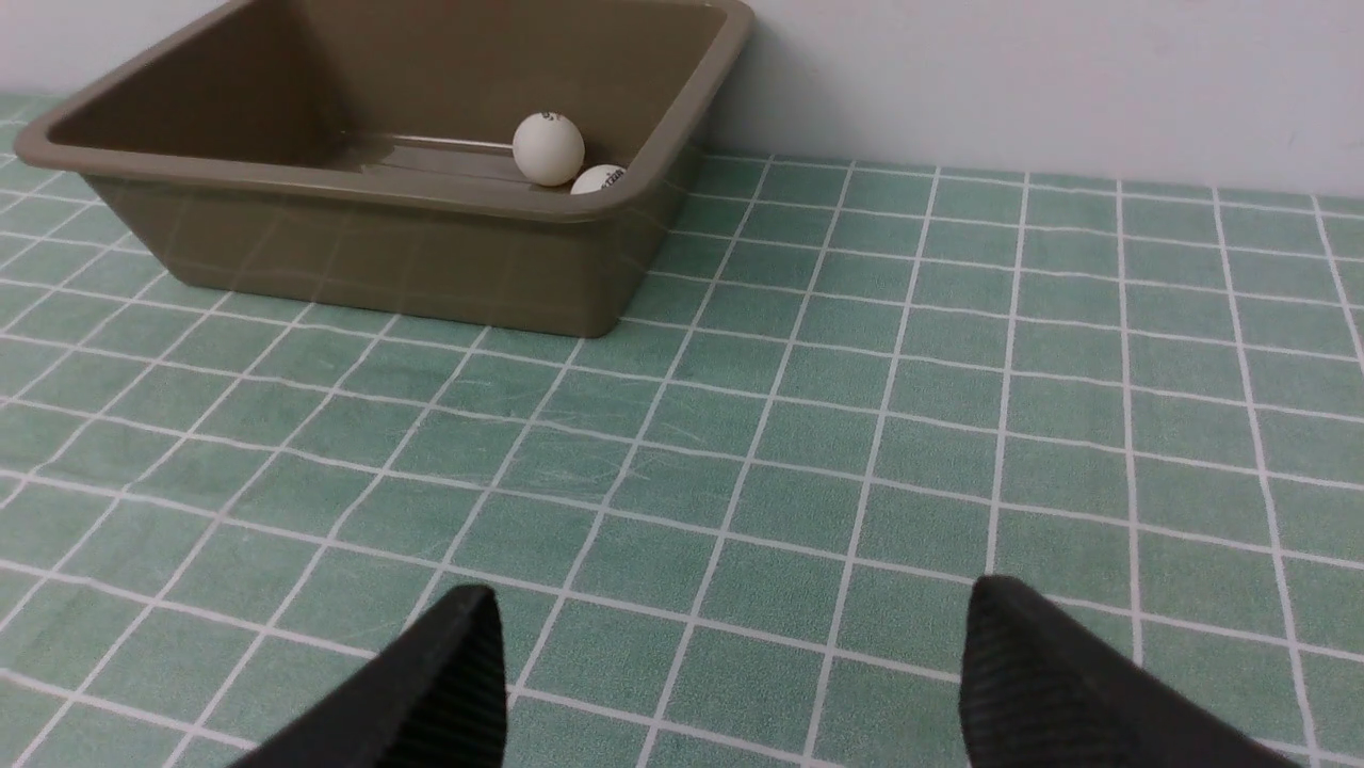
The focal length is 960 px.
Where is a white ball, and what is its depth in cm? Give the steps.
Pixel: (547, 142)
Edge pixels: (513, 149), (584, 149)
Apparent size = 584 - 513 = 71 px
Real size ~ 4.0 cm
Depth = focal length * real size / apparent size = 960 * 4.0 / 71 = 54.1 cm
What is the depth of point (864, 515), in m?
0.366
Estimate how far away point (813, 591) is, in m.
0.341
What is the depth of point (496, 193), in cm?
38.2
